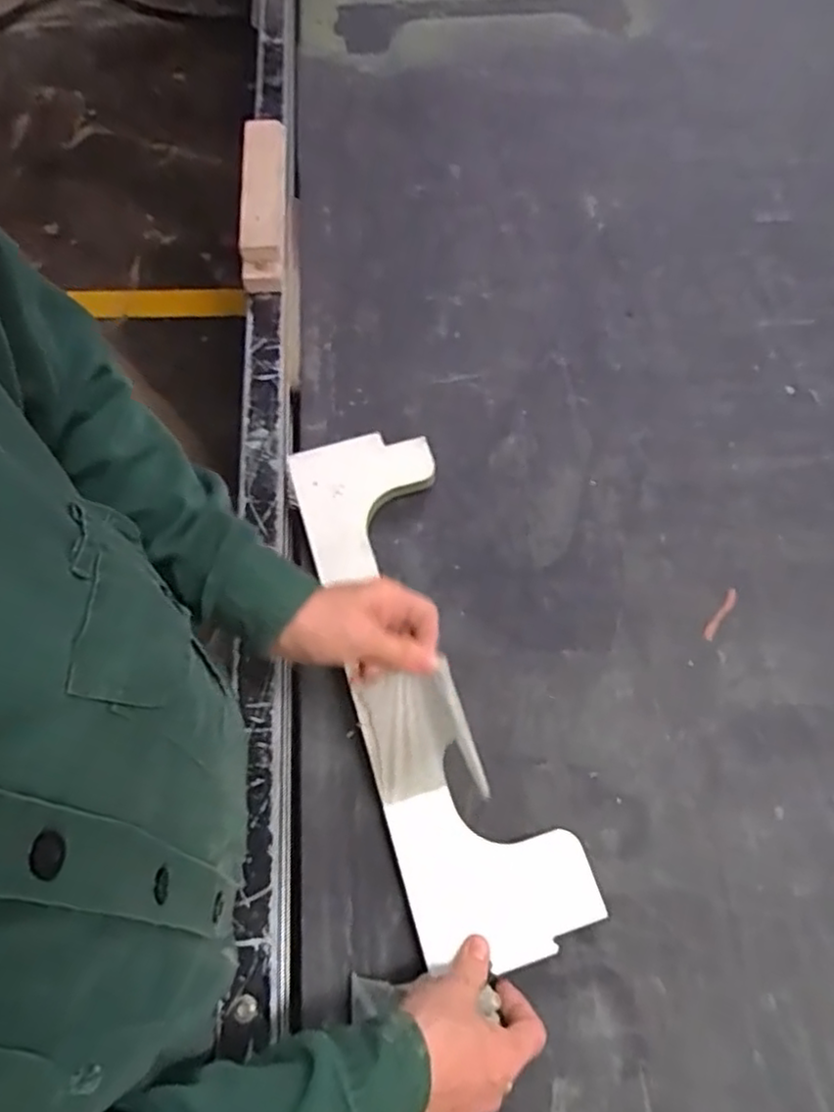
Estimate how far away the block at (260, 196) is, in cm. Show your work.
Endpoints: (263, 119), (262, 294)
Actual size ≈ 19.2 cm
Apparent size = √((263 - 262)² + (294 - 119)²) = 175 px
Focal length ≈ 680 px
Depth = focal length · actual size / apparent size = 680 · 19.2 / 175 = 74.6 cm
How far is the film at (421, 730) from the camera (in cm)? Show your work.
Endpoints: (443, 657), (483, 798)
Actual size ≈ 10.3 cm
Apparent size = √((483 - 443)² + (798 - 657)²) = 147 px
Depth = focal length · actual size / apparent size = 680 · 10.3 / 147 = 47.6 cm
